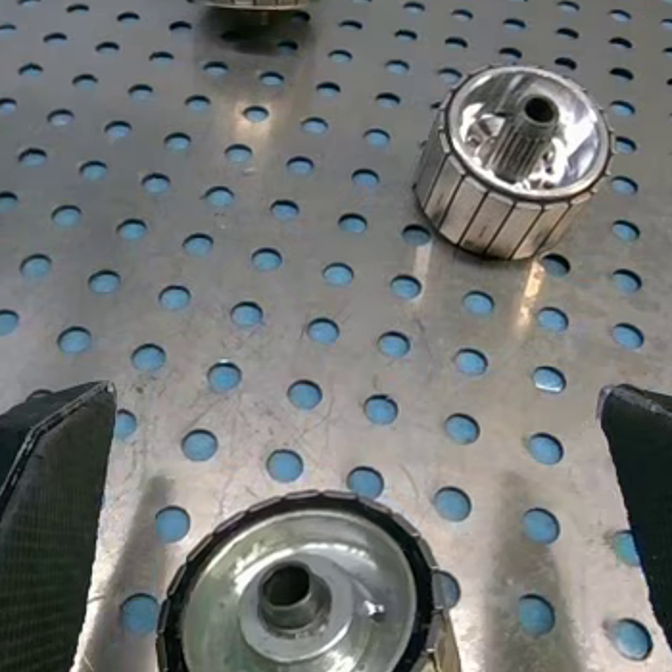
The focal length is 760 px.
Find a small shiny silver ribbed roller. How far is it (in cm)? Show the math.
Location: (515, 158)
Edge pixels: (467, 248), (555, 73)
Apparent span = √((555 − 467)² + (248 − 73)²) = 196 px
Real span ≈ 4.0 cm
Distance from the camera = focal length × real span / apparent span = 760 × 4.0 / 196 = 15.5 cm
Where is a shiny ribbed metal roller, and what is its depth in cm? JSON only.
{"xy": [310, 667], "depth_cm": 9.1}
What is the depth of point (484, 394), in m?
0.146
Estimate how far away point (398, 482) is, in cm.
13.4
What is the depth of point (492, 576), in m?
0.125
